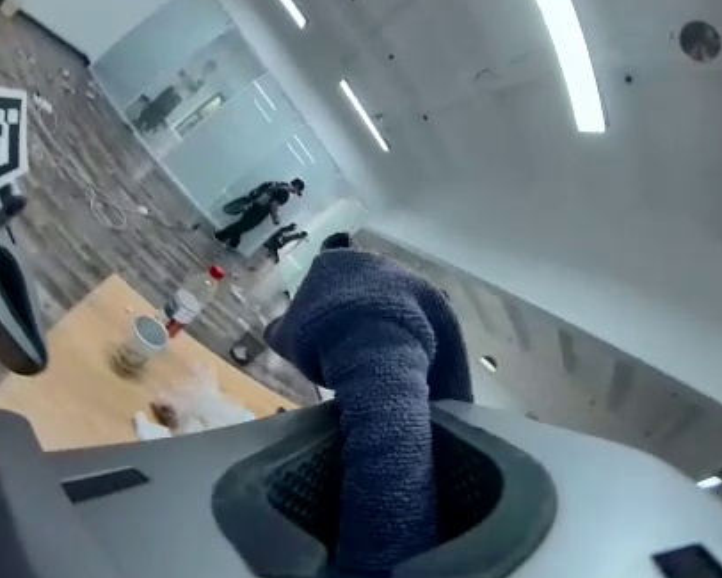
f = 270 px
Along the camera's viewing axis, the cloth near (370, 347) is 8.3 cm out.
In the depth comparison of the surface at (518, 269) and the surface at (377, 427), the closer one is the surface at (377, 427).
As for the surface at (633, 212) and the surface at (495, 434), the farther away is the surface at (633, 212).
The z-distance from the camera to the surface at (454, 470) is 7.6 cm.
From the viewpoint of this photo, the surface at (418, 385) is 8.4 cm away.
